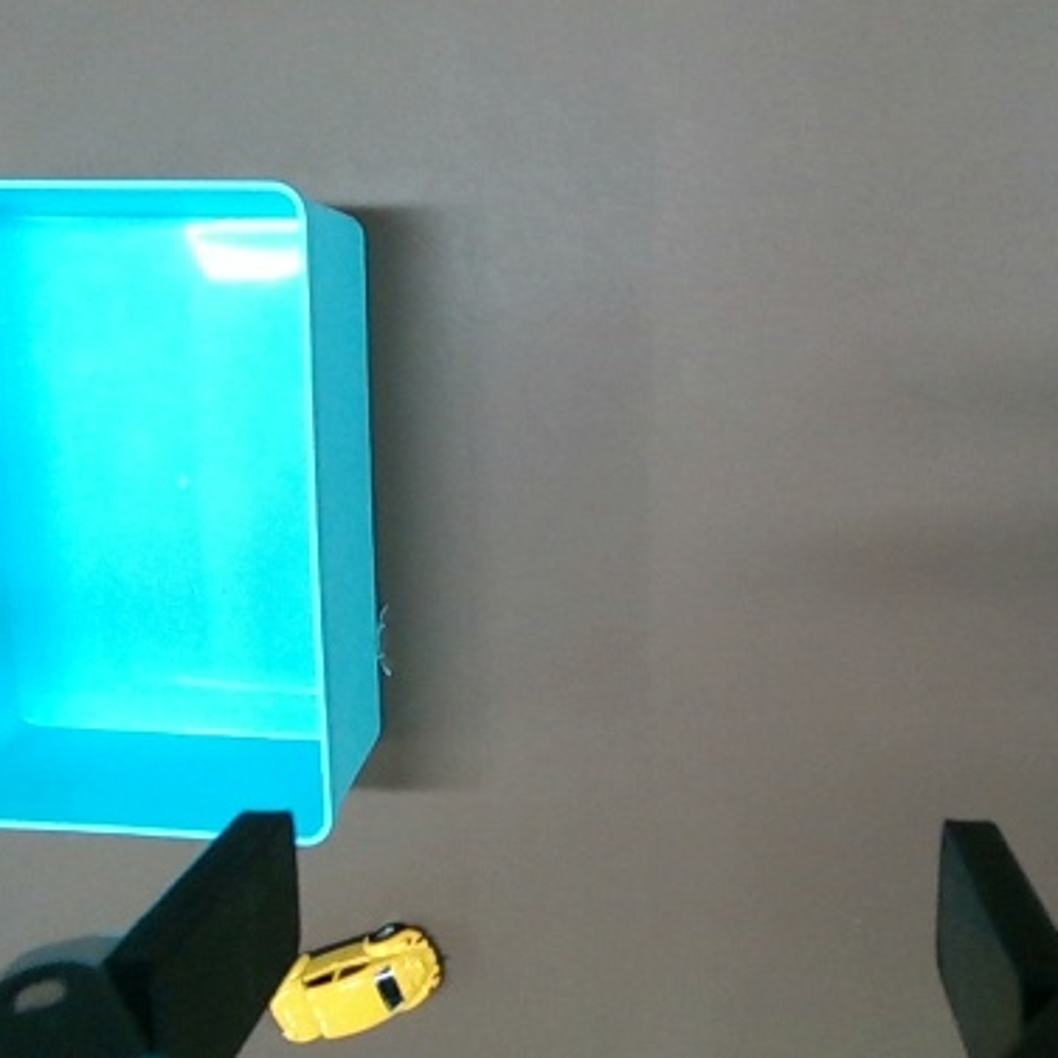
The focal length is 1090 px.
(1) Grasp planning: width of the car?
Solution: 50 mm
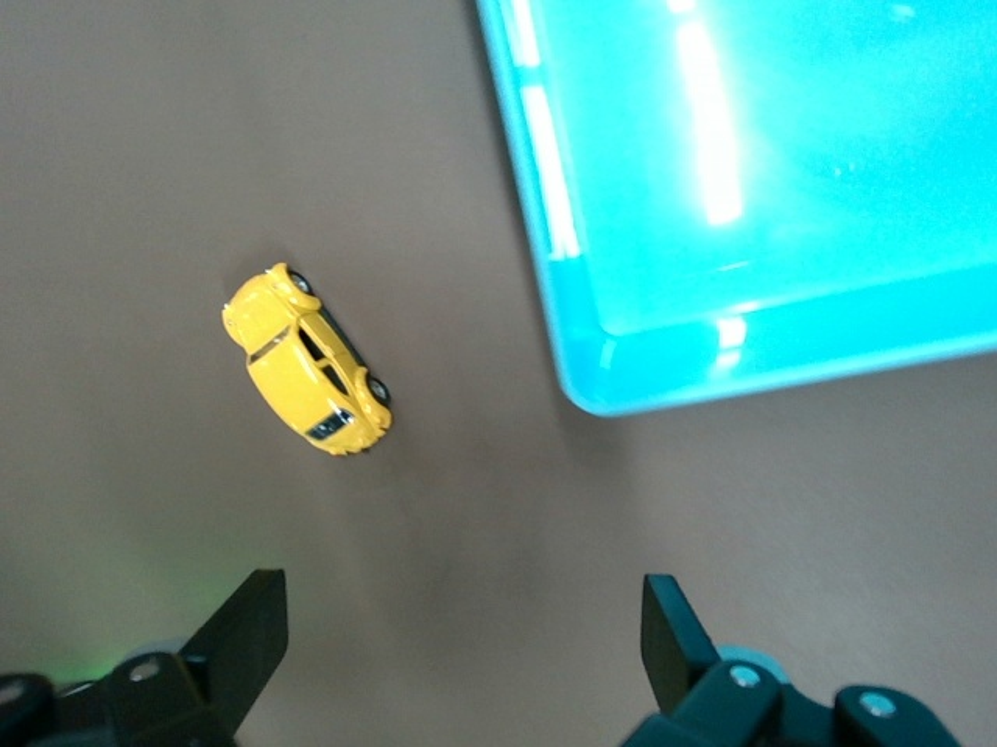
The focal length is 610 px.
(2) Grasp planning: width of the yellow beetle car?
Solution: 54 mm
